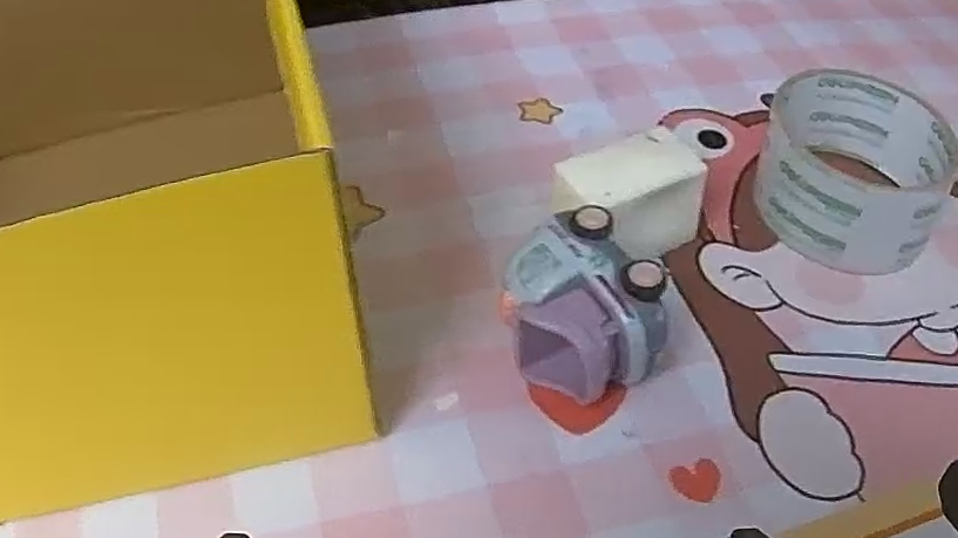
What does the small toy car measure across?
Probably around 4.8 cm.

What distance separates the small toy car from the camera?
Close to 27.1 cm.

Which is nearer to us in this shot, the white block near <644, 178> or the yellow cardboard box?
Pretty sure it's the yellow cardboard box.

